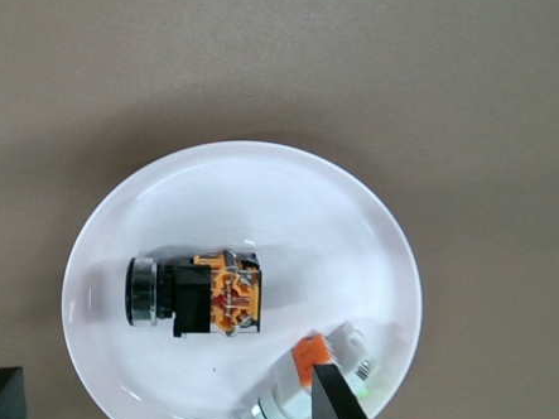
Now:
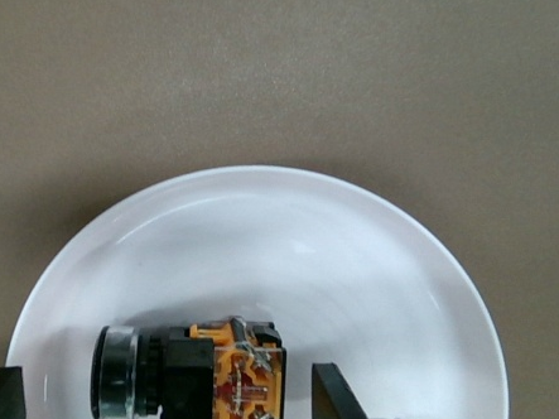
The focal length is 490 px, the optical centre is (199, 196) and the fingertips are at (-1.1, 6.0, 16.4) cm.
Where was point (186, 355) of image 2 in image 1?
[191, 277]
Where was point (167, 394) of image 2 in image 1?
[178, 303]
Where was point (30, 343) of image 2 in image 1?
[79, 272]
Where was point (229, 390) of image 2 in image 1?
[221, 300]
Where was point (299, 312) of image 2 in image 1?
[274, 245]
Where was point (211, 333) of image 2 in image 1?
[209, 261]
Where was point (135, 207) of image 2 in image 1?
[151, 171]
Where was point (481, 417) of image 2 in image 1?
[404, 316]
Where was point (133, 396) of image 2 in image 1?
[155, 305]
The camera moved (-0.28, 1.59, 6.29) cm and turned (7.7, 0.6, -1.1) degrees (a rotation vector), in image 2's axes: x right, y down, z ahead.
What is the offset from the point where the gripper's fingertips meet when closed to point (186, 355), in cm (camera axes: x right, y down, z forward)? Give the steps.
Match in image 1: (191, 277)
Lens distortion: small
Without the rotation = (191, 277) rotated by (-7.7, -0.6, 1.1) degrees = (183, 346)
Shift in y = 346 - 355 = -9 px, too small to triangulate
Depth by eye ≈ 16.8 cm
Right of the camera = (x - centre x) * depth / focal length = (186 - 199) * 16.8 / 490 = -0.4 cm
Down from the camera = (y - centre y) * depth / focal length = (355 - 196) * 16.8 / 490 = 5.5 cm
Offset = (right, down, depth) - fingertips = (-0.4, 5.5, 16.8) - (-1.1, 6.0, 16.4) = (0.7, -0.5, 0.4) cm
Would the fingertips close on that exact spot? yes
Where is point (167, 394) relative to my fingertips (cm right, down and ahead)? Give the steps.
Match in image 1: (178, 303)
Lens distortion: small
Without the rotation = (178, 303) rotated by (-7.7, -0.6, 1.1) degrees = (169, 374)
Shift in y = 374 - 394 = -20 px
Pixels from centre = 374 - 196 = 178 px
Depth = (focal length * move down - pixels from centre * move ahead) / shift = (490 * 1.59 - 178 * 6.29) / (-20) = (779.1 - 1119.62) / (-20) = -340.52 / (-20) = 17.0 cm
Right of the camera = (x - centre x) * depth / focal length = (167 - 199) * 17.0 / 490 = -1.1 cm
Down from the camera = (y - centre y) * depth / focal length = (394 - 196) * 17.0 / 490 = 6.9 cm
Offset = (right, down, depth) - fingertips = (-1.1, 6.9, 17.0) - (-1.1, 6.0, 16.4) = (0.0, 0.9, 0.6) cm
Would the fingertips close on that exact spot? maybe
